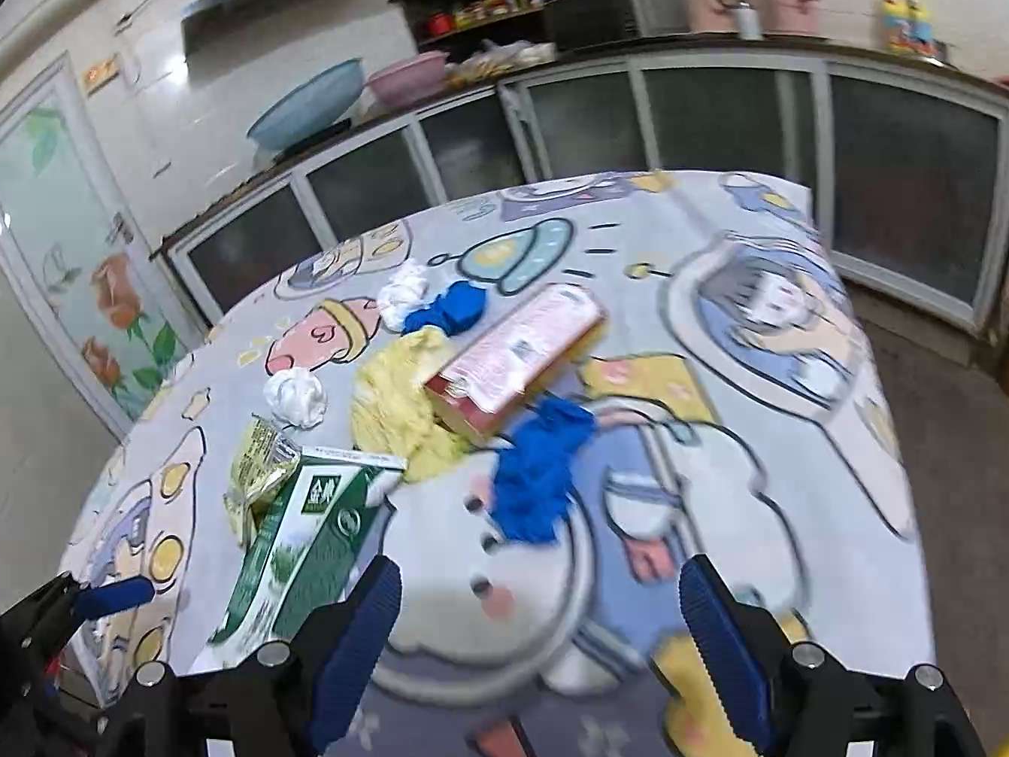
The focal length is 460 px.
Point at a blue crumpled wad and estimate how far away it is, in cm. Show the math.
Location: (537, 469)
Edge pixels: (497, 455), (573, 482)
Span in the image = √((573 − 497)² + (482 − 455)²) = 81 px
Physical span ≈ 4.2 cm
Distance from the camera = focal length × physical span ÷ span in the image = 460 × 4.2 ÷ 81 = 23.9 cm
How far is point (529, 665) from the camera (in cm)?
18.2
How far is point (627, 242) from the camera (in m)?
0.42
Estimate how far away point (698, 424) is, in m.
0.25
